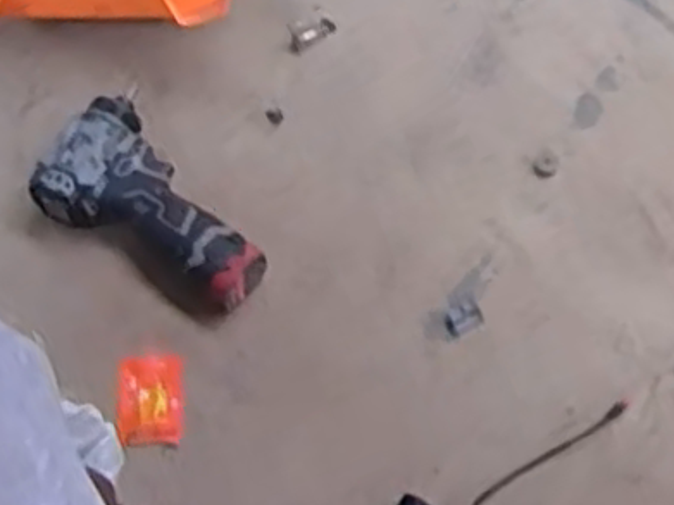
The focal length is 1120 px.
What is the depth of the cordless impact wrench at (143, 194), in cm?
88.4
